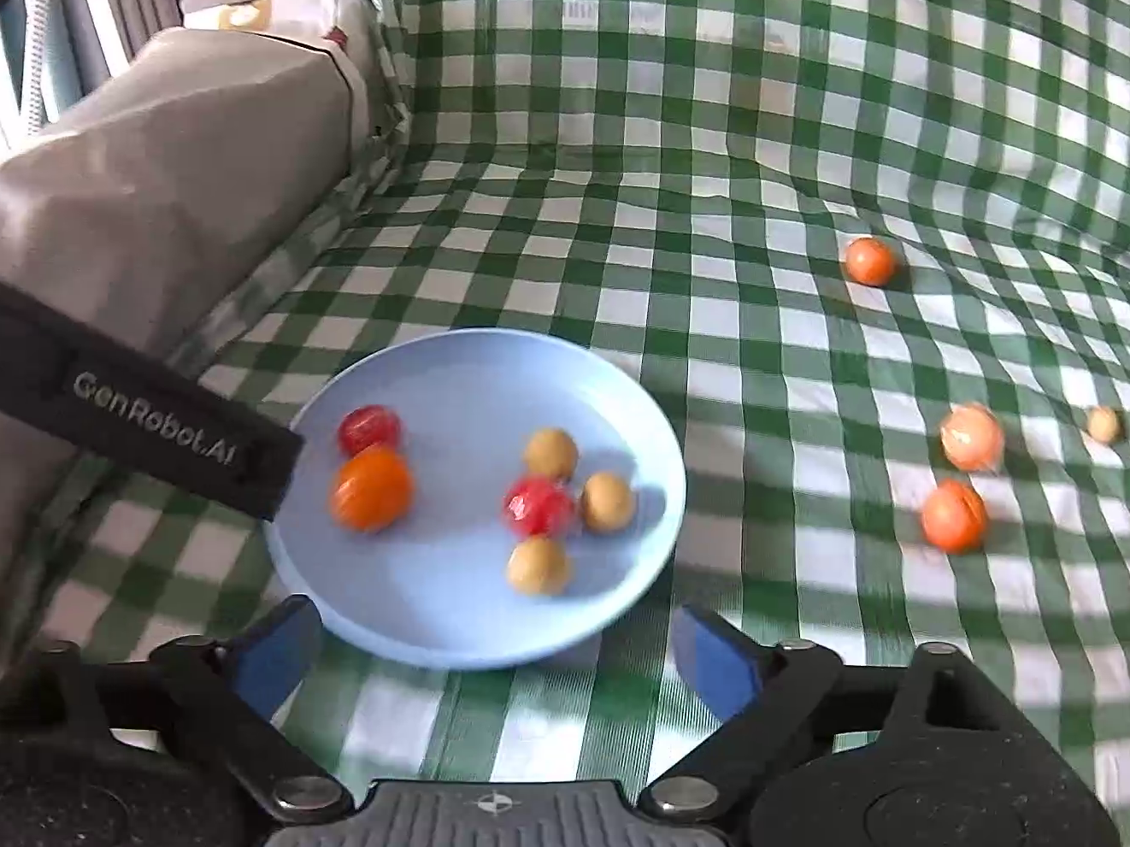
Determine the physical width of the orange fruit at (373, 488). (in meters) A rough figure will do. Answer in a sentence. I'd say 0.04 m.
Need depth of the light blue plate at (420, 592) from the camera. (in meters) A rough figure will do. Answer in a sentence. The depth is 0.28 m.
